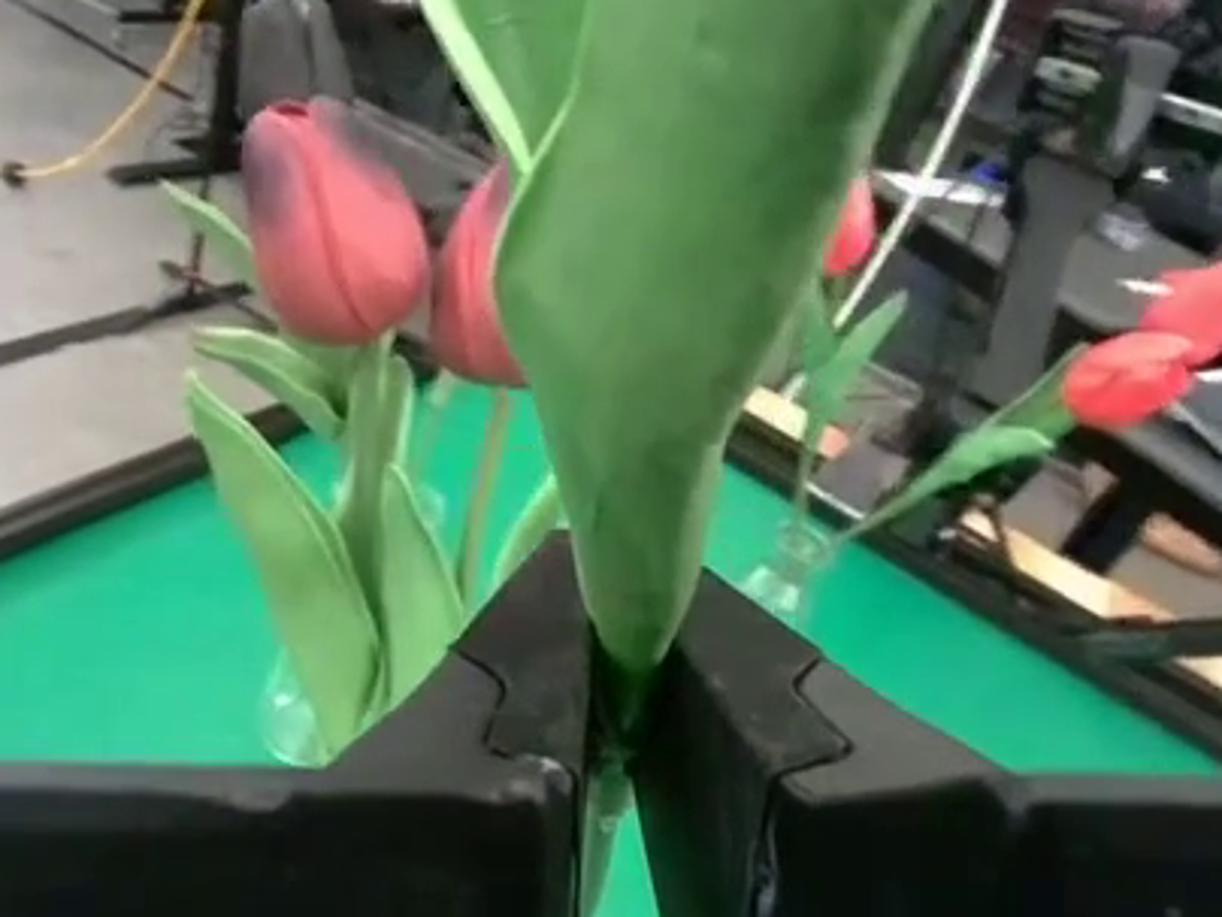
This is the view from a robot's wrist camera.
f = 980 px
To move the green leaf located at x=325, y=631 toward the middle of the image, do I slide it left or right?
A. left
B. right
B

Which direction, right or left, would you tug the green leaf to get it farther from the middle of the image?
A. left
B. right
A

